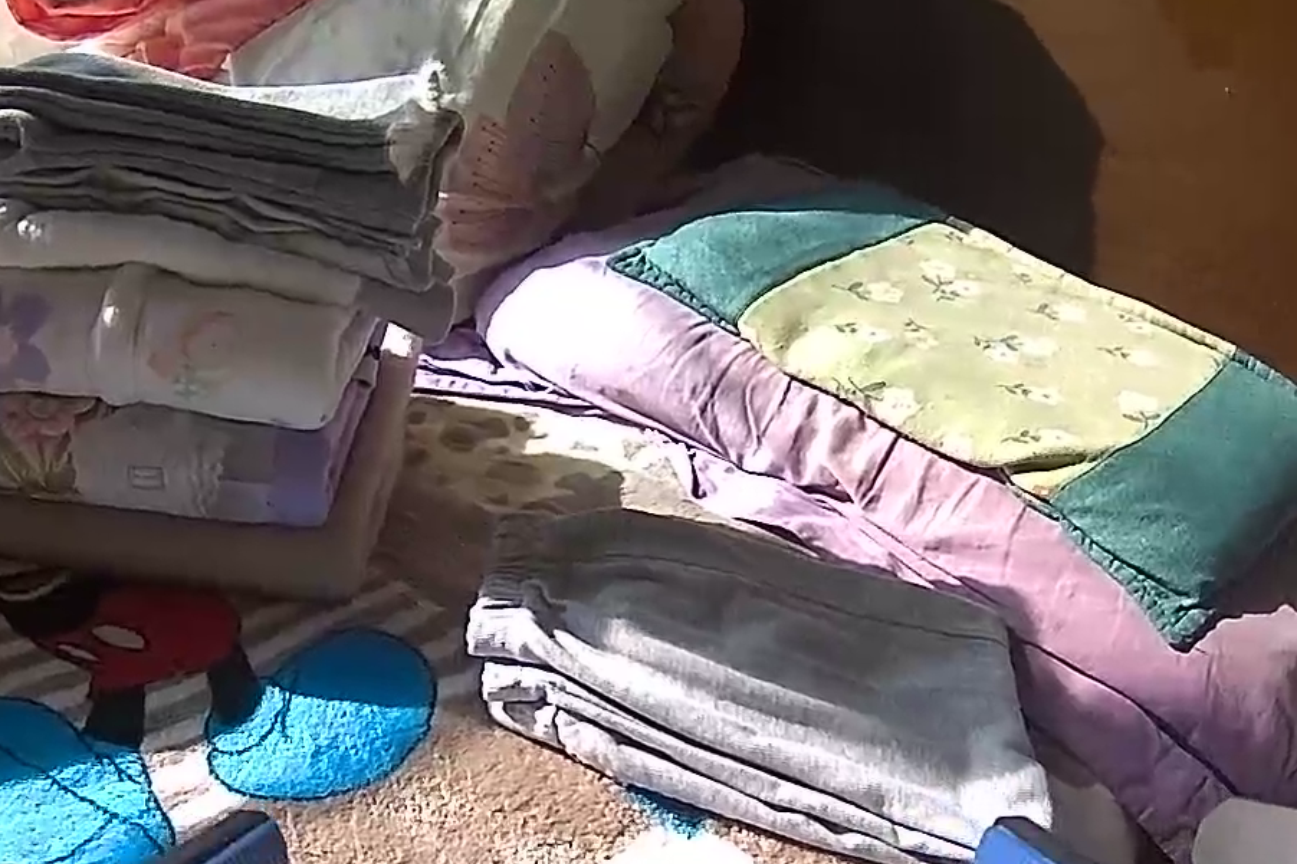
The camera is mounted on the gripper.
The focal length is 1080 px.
Estimate how far from the lens the grey garment seen at [751, 679] is. (Unit: cm) Tell me briefly.
42.4 centimeters from the camera.
What is the longest dimension of the grey garment seen at [751, 679]? (Unit: cm) Tell me briefly.
About 24.1 centimeters.
